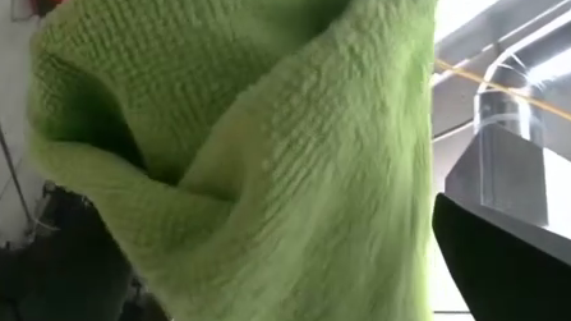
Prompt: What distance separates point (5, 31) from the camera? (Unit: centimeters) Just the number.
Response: 271

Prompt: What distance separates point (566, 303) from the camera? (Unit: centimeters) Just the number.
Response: 7

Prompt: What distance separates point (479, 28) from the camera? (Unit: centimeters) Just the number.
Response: 260

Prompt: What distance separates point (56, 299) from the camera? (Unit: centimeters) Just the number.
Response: 7

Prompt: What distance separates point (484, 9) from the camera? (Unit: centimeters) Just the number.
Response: 264

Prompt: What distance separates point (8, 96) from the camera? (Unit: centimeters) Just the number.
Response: 320

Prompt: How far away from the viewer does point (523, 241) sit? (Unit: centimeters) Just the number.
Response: 8

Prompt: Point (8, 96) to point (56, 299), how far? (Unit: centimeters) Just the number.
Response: 390

